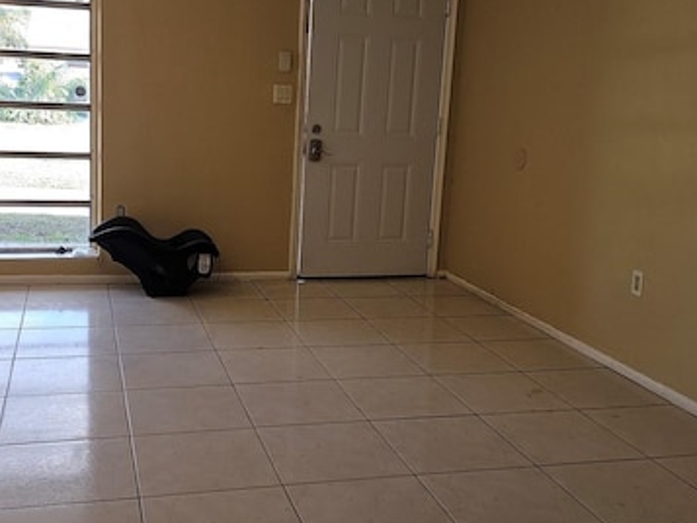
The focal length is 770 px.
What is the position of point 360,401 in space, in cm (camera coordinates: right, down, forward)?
(4, 57, 324)

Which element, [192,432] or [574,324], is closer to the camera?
[192,432]

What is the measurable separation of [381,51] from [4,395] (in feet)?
10.4

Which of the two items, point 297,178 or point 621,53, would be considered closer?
point 621,53

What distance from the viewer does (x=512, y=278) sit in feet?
15.4

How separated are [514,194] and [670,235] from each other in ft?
4.21

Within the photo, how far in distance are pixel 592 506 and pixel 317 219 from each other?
2.96 metres

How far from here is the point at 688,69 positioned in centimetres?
335

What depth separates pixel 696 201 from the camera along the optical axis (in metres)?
3.34

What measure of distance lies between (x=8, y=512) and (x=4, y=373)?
114 centimetres

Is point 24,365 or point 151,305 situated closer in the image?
point 24,365

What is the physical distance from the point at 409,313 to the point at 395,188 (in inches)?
40.8

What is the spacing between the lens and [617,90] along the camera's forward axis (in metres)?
3.78

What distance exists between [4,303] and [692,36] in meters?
3.70

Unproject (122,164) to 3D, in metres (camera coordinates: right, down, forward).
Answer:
(-1.41, -0.60, 4.69)

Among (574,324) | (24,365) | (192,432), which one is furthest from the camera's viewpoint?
(574,324)

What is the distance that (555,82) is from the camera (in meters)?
4.25

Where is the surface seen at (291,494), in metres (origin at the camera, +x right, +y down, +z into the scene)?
(-0.18, 0.73, 2.46)

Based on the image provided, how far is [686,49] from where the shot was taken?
3.36 metres

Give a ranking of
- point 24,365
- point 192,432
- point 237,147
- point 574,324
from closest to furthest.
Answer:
point 192,432, point 24,365, point 574,324, point 237,147

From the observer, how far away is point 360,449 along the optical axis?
280 centimetres

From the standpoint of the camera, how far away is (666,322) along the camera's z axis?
3518 millimetres

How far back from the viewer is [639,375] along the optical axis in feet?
12.1
